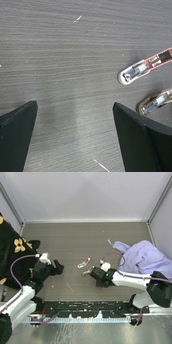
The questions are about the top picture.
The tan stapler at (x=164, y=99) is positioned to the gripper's right.
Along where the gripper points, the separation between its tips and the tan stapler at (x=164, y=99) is 0.08 metres.
